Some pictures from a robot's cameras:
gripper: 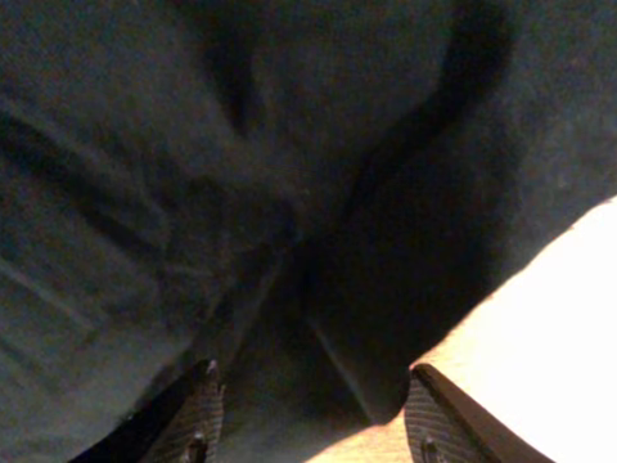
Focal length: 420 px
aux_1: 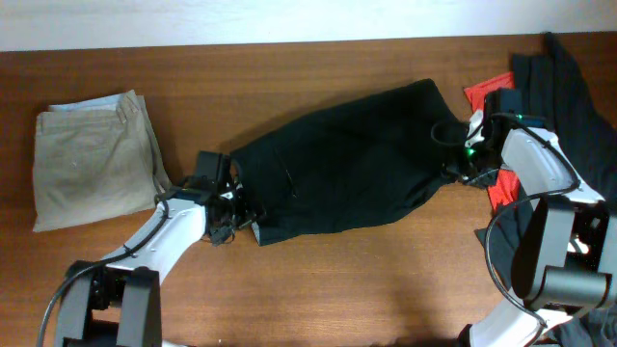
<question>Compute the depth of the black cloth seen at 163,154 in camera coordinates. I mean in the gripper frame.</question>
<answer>~12 centimeters.</answer>
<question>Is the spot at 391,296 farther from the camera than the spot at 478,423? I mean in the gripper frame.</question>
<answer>Yes.</answer>
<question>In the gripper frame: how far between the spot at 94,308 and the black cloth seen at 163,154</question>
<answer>~6 centimeters.</answer>
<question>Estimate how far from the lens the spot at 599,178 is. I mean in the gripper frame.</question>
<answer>~11 centimeters.</answer>
